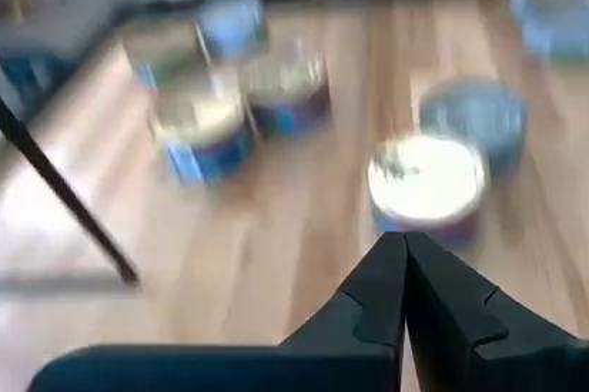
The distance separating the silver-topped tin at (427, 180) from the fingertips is 8.0 inches.
